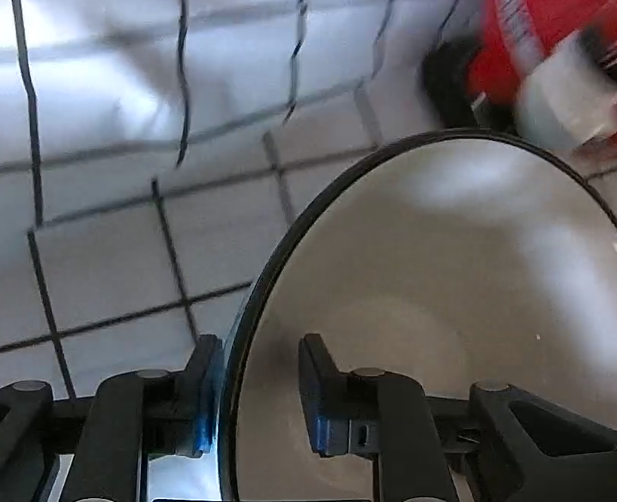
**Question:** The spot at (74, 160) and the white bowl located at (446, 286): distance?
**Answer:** 124 mm

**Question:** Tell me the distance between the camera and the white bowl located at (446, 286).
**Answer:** 185 mm

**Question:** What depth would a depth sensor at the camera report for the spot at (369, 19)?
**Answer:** 186 mm

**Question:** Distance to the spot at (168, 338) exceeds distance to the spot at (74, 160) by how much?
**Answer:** 33 mm

